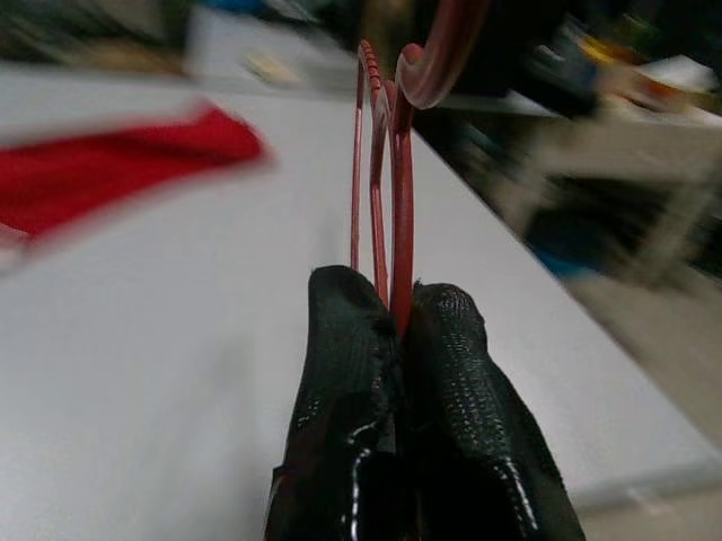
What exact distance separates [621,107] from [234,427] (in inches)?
42.16

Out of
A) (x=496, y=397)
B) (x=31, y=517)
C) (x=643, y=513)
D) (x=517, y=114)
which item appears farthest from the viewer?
(x=517, y=114)

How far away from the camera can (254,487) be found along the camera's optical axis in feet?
0.712

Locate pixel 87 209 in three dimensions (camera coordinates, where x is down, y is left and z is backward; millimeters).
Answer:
(-50, 219, -369)

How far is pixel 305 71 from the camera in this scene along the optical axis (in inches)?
34.85

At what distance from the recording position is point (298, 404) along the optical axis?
0.207 feet

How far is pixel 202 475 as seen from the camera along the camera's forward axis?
0.218 meters

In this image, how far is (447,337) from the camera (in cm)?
6.9

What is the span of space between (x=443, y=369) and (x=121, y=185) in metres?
0.411

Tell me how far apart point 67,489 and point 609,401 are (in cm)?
31.6

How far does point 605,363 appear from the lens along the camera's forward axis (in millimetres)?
333

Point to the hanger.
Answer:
[378, 134]

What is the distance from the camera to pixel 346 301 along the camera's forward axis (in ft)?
0.253

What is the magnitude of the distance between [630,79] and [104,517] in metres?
1.219

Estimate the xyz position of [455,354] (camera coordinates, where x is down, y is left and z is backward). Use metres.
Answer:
(0.012, -0.014, -0.066)

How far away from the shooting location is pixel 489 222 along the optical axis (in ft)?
1.602

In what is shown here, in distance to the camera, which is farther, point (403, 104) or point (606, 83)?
point (606, 83)

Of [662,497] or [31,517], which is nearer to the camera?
[31,517]
